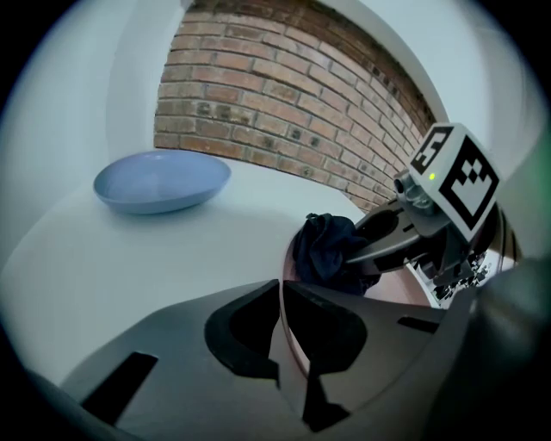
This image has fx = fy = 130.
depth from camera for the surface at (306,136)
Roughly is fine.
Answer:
Approx. 44 centimetres.
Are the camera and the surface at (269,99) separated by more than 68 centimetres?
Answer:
No.
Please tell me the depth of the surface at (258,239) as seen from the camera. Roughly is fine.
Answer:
Approx. 17 centimetres.
